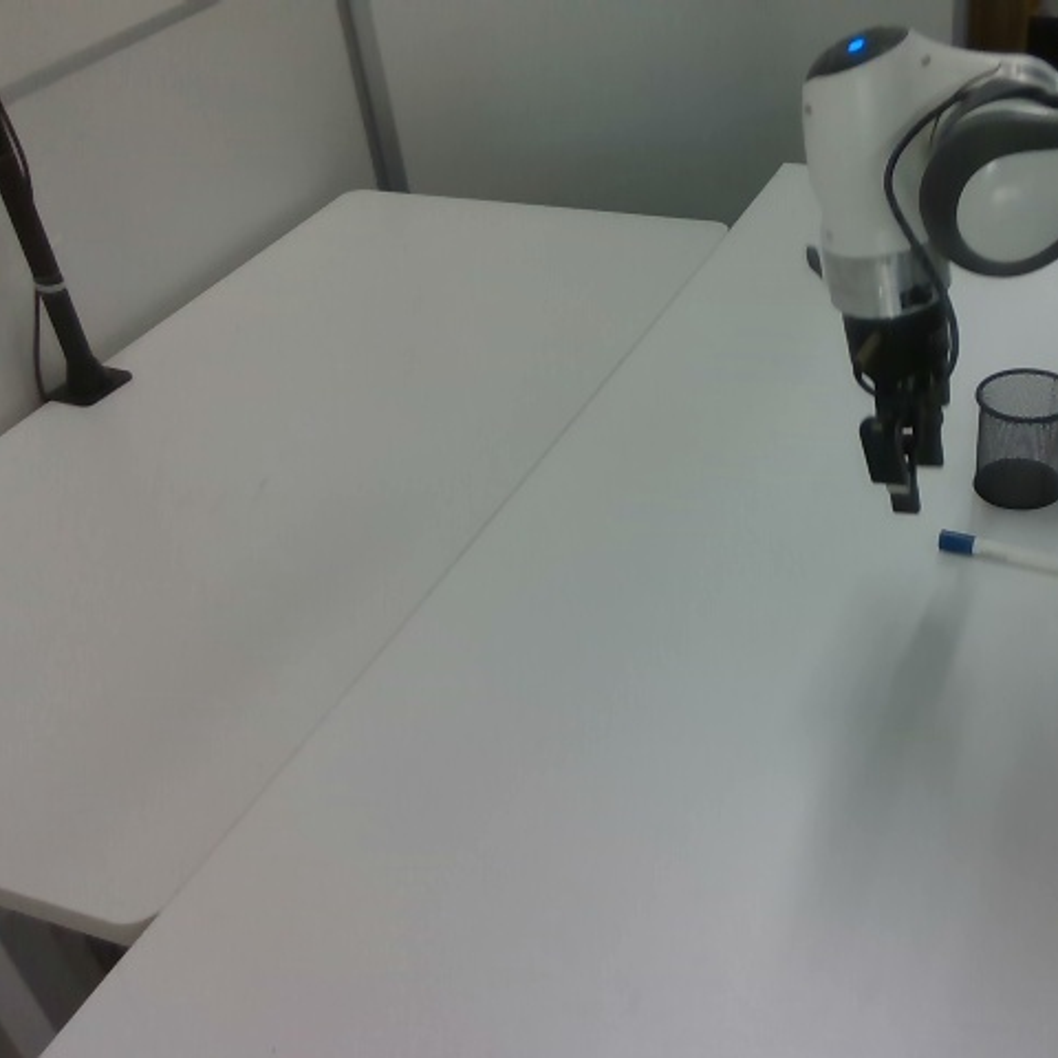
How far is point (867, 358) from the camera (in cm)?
96.8
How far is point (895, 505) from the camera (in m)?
1.032
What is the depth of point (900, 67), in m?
0.842
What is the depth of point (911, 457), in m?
1.004
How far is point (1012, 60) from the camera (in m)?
0.861
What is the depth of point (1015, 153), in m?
0.772
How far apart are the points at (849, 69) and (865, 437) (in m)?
0.259
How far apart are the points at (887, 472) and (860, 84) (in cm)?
28.6
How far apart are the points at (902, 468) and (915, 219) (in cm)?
18.5
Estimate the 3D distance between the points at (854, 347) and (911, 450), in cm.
9.1
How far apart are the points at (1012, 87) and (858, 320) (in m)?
0.199
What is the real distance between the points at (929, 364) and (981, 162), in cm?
21.0
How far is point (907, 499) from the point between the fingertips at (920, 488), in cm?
4.9
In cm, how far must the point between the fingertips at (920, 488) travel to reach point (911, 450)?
7.2
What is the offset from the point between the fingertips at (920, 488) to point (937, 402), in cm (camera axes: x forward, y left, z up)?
-3.5, -0.8, 6.5
